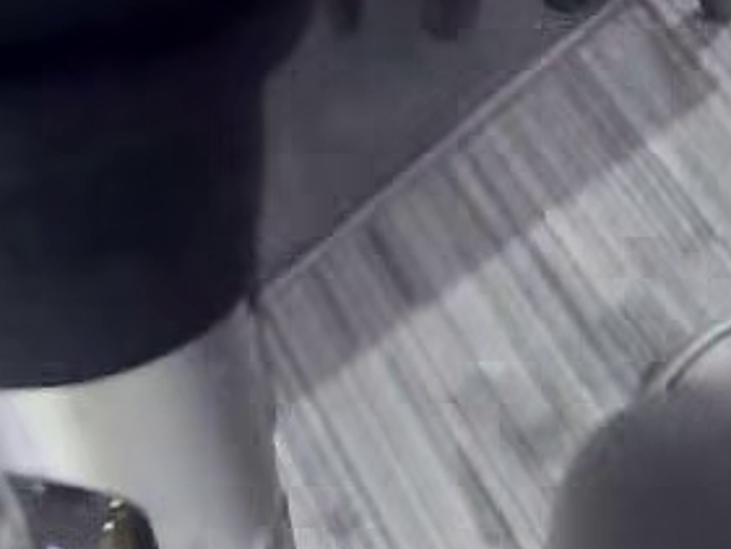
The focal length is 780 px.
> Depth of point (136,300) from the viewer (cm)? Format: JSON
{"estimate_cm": 6.7}
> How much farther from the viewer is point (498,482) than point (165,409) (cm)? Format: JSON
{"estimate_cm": 59.7}
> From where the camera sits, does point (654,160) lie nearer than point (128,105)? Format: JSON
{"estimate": false}
